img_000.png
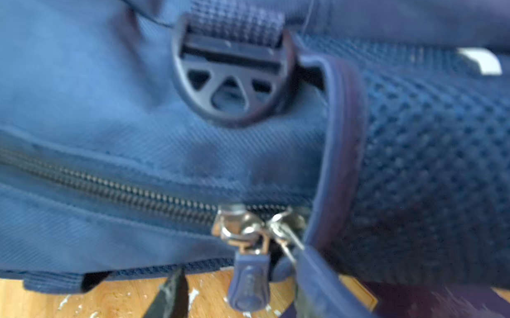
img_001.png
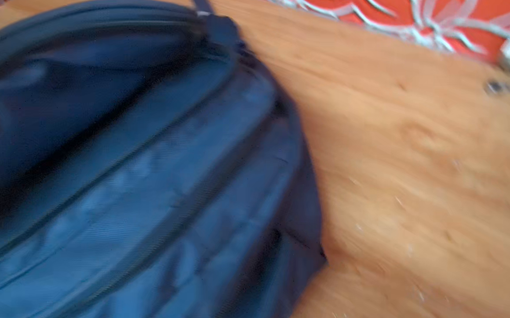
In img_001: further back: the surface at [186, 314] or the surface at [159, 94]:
surface at [159, 94]
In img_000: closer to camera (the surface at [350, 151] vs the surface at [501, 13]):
surface at [350, 151]
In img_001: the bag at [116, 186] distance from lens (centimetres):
20
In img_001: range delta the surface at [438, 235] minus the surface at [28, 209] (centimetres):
9
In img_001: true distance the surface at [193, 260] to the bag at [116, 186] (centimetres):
7
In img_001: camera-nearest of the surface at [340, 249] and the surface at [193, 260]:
surface at [193, 260]
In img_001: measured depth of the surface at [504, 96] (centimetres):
38
